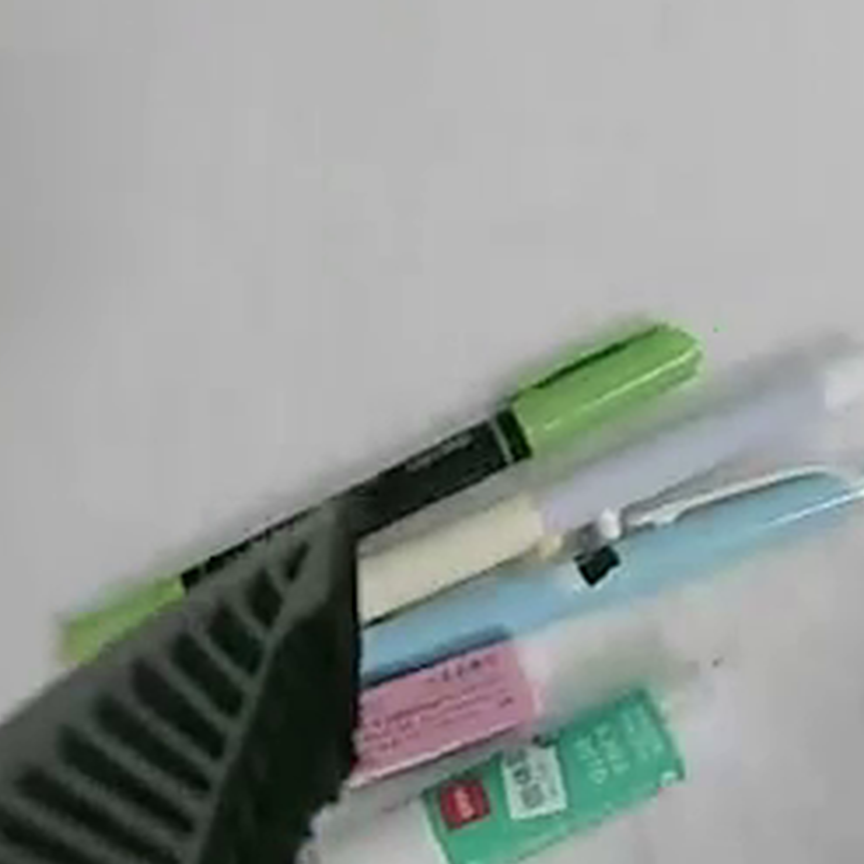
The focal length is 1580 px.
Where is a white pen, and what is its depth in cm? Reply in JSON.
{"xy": [753, 418], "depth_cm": 32.5}
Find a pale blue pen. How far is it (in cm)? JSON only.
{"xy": [715, 529], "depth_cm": 31.9}
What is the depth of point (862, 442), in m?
0.329
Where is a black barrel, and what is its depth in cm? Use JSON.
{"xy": [428, 473], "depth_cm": 31.8}
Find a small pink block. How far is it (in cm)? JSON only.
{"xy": [442, 715], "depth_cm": 30.0}
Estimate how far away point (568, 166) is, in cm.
35.1
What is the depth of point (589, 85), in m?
0.357
